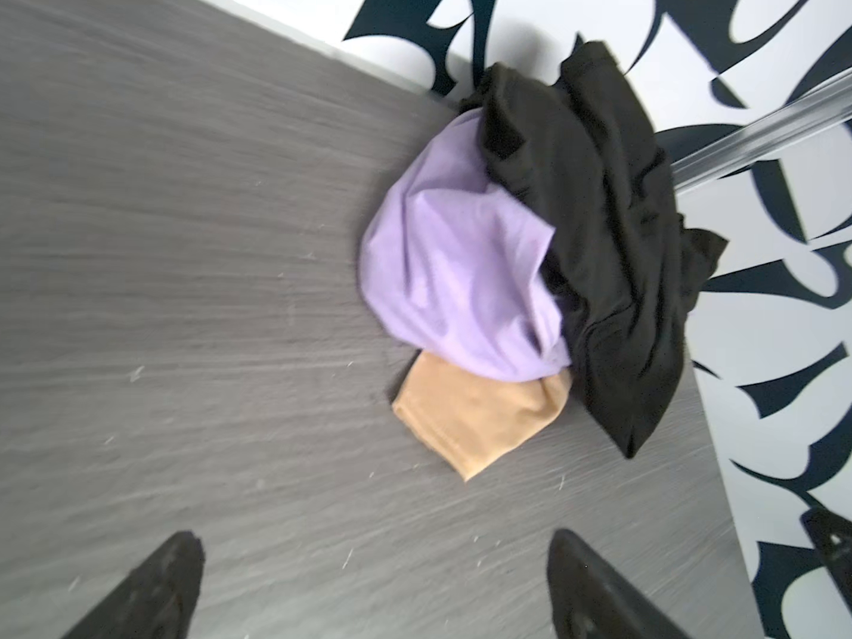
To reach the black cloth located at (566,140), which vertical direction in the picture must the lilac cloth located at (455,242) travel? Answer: up
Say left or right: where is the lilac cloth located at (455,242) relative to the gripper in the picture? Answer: right
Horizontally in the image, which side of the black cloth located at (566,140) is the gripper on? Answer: left
